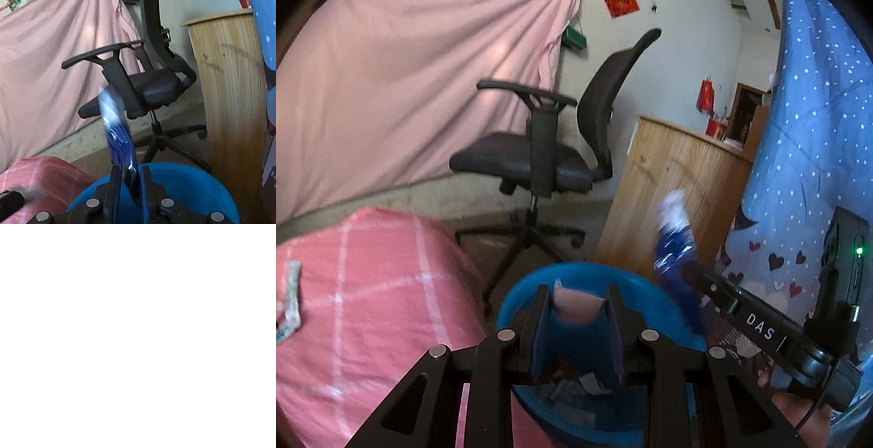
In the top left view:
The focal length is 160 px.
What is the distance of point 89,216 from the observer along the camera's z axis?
0.063 m

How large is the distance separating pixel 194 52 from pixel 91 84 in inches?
29.55

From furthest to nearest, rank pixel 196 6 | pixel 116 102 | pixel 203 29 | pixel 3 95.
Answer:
pixel 196 6, pixel 3 95, pixel 203 29, pixel 116 102

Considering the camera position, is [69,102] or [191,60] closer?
[69,102]

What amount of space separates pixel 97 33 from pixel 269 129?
3.636ft

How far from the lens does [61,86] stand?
1.031 meters

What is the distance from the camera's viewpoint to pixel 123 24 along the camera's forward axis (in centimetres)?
101.6

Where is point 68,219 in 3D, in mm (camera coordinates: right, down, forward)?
(-31, 48, 57)

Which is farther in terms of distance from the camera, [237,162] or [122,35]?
[122,35]

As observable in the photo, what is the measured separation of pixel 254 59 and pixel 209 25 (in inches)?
7.11

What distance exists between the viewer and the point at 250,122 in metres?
0.427

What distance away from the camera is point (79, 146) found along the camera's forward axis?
1218 millimetres

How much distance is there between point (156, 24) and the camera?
1.631 feet

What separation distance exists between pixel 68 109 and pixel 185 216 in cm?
112.6

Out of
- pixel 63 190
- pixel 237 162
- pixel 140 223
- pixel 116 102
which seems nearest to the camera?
pixel 116 102

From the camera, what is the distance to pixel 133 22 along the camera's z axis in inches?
40.26

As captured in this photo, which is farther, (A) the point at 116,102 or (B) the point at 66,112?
(B) the point at 66,112

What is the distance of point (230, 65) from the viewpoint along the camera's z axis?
43.1 centimetres

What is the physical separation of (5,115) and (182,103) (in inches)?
56.78

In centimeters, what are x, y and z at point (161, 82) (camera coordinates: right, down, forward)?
(9.6, -12.2, 65.4)

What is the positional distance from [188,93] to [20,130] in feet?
4.577

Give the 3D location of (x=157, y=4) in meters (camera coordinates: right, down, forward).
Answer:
(0.075, -0.395, 0.497)

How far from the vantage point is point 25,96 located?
0.952 m
